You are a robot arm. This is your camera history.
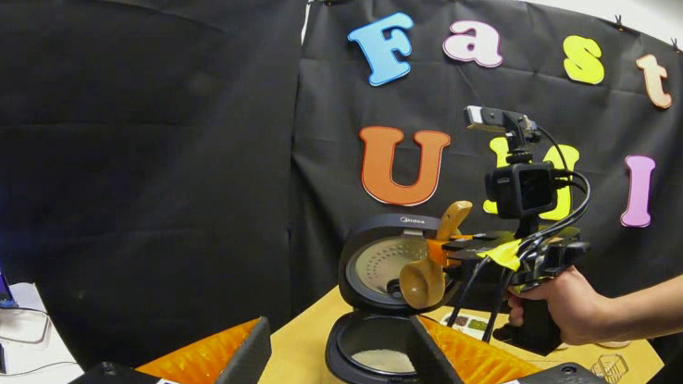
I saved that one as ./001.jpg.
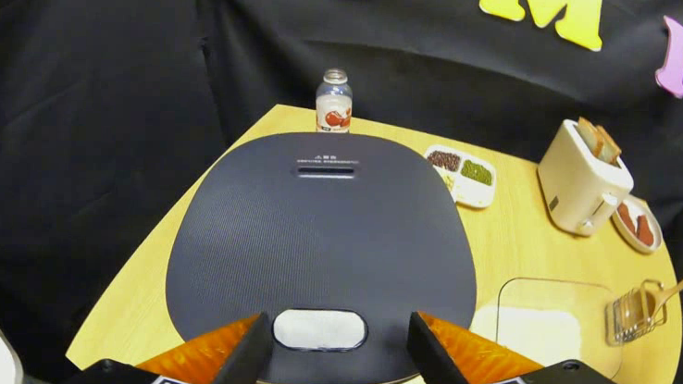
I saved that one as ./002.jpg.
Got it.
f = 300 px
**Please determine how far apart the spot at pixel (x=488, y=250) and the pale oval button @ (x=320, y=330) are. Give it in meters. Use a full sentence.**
The distance of the spot at pixel (x=488, y=250) from the pale oval button @ (x=320, y=330) is about 0.334 meters.

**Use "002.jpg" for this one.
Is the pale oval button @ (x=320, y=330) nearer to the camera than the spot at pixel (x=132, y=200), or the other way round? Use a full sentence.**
Between the spot at pixel (x=132, y=200) and the pale oval button @ (x=320, y=330), the one that comes first in depth is the pale oval button @ (x=320, y=330).

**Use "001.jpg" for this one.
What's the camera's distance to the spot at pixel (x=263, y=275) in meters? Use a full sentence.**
As far as I can tell, the spot at pixel (x=263, y=275) is 0.995 meters from the camera.

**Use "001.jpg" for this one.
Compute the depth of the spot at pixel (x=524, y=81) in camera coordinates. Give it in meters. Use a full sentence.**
The z-distance from the camera to the spot at pixel (x=524, y=81) is 0.828 meters.

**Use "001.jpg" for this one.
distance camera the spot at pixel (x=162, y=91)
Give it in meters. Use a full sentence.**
The depth at the spot at pixel (x=162, y=91) is 0.635 meters.

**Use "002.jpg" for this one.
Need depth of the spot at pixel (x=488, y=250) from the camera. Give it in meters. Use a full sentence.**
The distance between the camera and the spot at pixel (x=488, y=250) comes out to 0.391 meters.

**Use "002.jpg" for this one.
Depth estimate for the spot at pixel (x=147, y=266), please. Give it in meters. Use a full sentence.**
The spot at pixel (x=147, y=266) sits 0.333 meters from the camera.

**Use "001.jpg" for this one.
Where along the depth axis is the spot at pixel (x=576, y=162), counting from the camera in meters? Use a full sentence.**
From where the picture was taken, the spot at pixel (x=576, y=162) is about 0.776 meters away.

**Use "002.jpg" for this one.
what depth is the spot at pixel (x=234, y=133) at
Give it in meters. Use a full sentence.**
The photo places the spot at pixel (x=234, y=133) at a depth of 0.848 meters.

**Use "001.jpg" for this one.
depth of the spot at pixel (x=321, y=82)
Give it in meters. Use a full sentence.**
As far as I can tell, the spot at pixel (x=321, y=82) is 1.037 meters from the camera.

